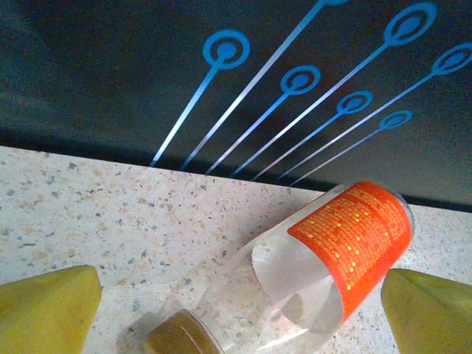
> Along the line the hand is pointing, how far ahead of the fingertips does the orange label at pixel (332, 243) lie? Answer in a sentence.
It's 3.9 cm.
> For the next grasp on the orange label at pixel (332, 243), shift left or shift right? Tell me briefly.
Should be right.
